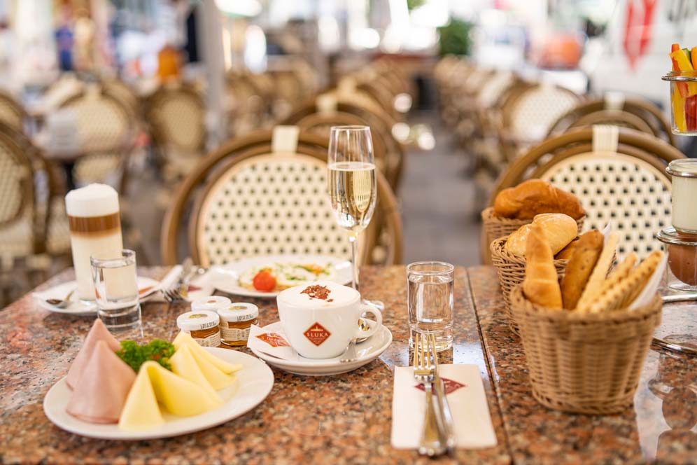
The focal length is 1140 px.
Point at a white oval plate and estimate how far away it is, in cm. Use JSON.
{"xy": [173, 425], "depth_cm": 109.4}
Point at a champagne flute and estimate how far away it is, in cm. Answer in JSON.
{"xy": [353, 183], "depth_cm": 141.8}
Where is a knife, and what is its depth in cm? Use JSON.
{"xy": [444, 403], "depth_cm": 112.3}
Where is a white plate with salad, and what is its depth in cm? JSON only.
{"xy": [277, 273], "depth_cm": 157.9}
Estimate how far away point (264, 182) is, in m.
2.031
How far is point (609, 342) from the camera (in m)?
1.087
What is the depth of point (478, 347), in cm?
131.9
